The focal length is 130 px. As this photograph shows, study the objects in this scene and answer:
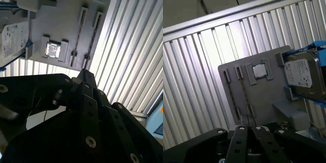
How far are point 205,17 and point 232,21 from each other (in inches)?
2.84

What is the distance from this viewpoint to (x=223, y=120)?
0.377 metres

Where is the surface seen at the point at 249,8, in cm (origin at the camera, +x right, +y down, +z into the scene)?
(1.2, -19.5, 36.1)

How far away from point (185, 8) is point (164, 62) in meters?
0.913

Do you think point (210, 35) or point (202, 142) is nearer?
point (202, 142)

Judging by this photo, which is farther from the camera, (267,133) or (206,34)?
(206,34)

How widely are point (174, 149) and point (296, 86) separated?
0.299 metres

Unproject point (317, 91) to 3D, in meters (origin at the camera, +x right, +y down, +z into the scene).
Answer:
(0.134, 0.019, 0.253)

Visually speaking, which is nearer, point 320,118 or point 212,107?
point 212,107

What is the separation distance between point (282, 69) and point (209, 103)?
8.76 inches

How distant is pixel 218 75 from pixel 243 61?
7.9 centimetres

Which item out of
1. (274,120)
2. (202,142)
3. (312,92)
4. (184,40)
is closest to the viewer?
(202,142)

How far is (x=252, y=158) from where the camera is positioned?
0.082 meters

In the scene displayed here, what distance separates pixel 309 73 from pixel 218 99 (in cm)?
23.6

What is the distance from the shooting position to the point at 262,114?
37.7cm

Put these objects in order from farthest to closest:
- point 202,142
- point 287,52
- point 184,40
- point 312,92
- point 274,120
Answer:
point 274,120 > point 184,40 > point 287,52 > point 312,92 > point 202,142

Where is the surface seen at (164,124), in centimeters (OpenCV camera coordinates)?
(-22.6, 12.3, 36.5)

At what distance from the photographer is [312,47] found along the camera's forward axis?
0.234 metres

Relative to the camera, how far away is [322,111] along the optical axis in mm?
400

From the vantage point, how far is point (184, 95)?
363 millimetres

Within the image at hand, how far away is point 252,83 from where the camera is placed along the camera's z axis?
0.359 metres

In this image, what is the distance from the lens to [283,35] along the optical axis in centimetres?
37.4

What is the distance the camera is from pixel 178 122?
14.46 inches
